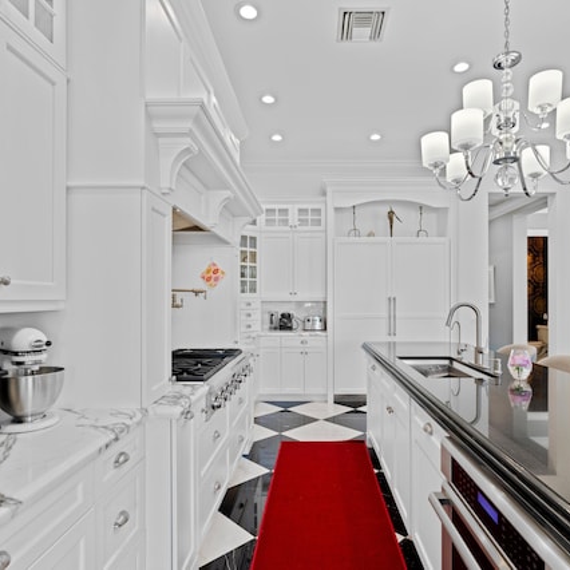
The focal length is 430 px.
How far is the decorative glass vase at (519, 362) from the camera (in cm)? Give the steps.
Endpoints: (520, 347), (520, 381)
Actual size ≈ 15.0 cm
Apparent size = 381 - 347 = 34 px
Depth = focal length * actual size / apparent size = 430 * 15.0 / 34 = 189.7 cm
